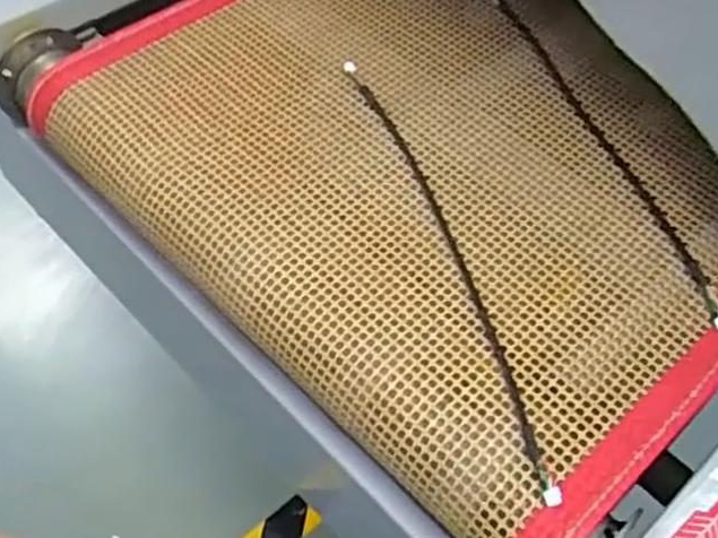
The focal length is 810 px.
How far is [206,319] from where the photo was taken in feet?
1.50

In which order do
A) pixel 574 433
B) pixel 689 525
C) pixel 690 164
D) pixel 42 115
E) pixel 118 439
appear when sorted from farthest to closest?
1. pixel 118 439
2. pixel 42 115
3. pixel 690 164
4. pixel 574 433
5. pixel 689 525

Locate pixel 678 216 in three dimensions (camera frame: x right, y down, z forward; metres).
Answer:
(0.172, -0.028, 0.434)

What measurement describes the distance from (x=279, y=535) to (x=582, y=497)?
0.63m

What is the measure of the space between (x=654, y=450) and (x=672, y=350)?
0.06 meters

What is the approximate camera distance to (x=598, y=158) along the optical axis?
461 millimetres

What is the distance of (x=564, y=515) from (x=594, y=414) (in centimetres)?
5.3

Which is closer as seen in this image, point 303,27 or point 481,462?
point 481,462

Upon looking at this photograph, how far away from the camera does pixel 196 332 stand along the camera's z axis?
473 millimetres

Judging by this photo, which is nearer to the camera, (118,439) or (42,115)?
(42,115)

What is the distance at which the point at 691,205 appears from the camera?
440 mm

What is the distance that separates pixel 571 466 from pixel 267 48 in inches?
12.56

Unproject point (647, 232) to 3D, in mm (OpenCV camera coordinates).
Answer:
(153, -19, 428)

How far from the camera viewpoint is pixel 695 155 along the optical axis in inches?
17.52

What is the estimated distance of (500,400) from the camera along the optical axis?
1.192 feet

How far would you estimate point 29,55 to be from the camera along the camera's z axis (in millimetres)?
510

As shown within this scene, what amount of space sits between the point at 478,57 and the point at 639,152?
120 mm

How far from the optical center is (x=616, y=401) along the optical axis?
367 mm

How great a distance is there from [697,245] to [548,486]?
0.17 m

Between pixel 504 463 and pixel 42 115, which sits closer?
pixel 504 463

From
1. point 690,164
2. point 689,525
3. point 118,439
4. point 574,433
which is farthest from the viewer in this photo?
point 118,439

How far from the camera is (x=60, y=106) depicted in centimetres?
48.3

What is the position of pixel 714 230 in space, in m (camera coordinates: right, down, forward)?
(0.189, -0.021, 0.430)
